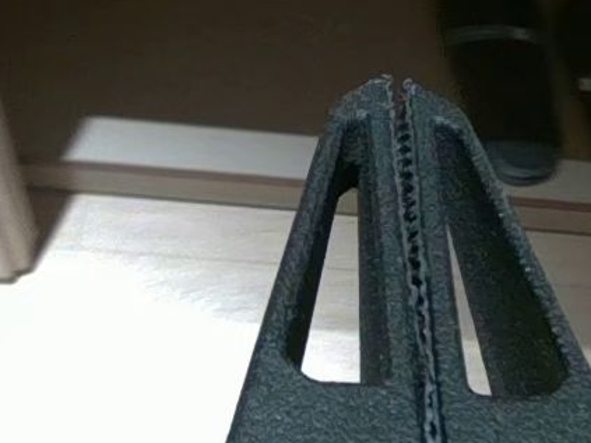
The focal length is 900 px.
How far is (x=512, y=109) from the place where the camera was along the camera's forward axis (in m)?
0.905

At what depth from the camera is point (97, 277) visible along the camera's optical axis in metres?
0.872

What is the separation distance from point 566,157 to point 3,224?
547 mm

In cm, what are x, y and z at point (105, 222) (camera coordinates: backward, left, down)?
(-89.4, 18.9, 0.1)

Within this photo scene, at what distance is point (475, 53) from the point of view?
93.6cm

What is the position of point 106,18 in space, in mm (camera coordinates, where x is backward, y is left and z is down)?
(-936, 199, -213)

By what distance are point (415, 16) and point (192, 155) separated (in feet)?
0.972

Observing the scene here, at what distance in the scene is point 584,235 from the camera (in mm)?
954

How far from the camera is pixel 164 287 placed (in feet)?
2.873

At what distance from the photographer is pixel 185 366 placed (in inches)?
33.45

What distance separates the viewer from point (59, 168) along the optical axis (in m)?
0.877

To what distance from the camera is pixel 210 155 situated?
2.900 ft

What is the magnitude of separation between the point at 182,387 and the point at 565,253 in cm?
41.6

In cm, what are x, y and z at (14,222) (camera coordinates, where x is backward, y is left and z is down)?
(-79.1, 24.6, 0.0)

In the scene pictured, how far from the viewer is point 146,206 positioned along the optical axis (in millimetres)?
905
